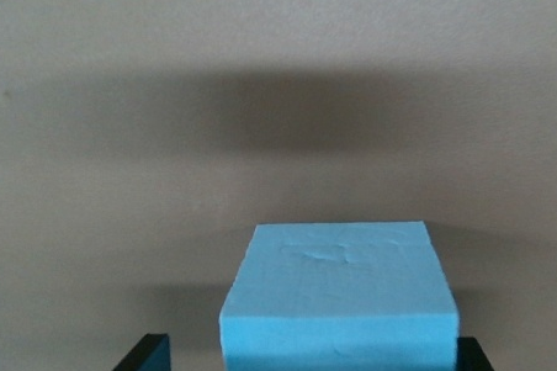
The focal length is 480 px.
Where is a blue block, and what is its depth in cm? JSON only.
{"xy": [340, 321], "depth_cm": 11.2}
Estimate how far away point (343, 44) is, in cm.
14.9
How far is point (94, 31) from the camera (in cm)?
14.7
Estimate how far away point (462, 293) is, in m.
0.18
